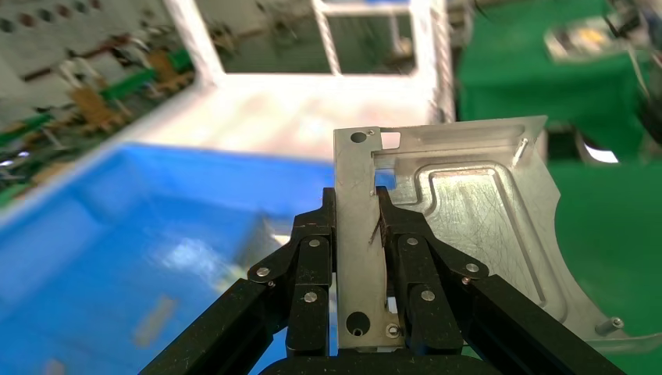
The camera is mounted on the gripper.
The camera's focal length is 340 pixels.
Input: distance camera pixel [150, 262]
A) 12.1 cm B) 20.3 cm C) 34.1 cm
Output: C
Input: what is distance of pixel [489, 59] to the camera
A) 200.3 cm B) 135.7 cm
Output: B
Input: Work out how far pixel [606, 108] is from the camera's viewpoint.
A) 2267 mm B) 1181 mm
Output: B
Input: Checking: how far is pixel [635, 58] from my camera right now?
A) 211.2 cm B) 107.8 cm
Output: B
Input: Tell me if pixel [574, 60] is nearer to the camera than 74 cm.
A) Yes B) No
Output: B
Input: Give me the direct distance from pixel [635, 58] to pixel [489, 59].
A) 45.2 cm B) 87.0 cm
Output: A
